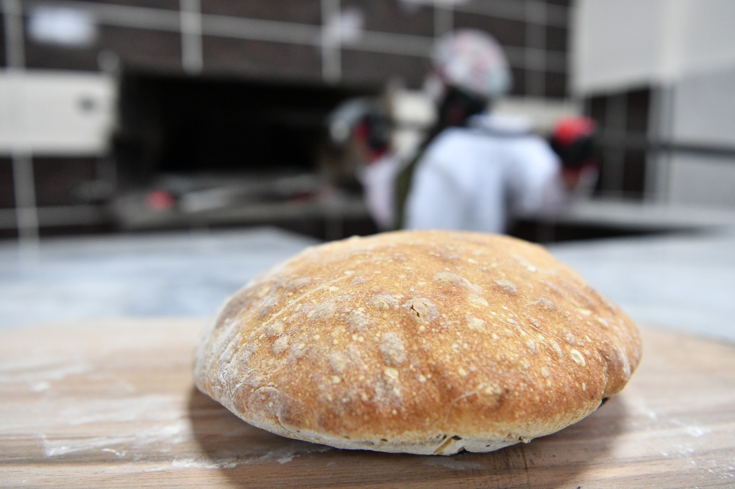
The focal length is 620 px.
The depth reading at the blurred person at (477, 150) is 2.12 m.
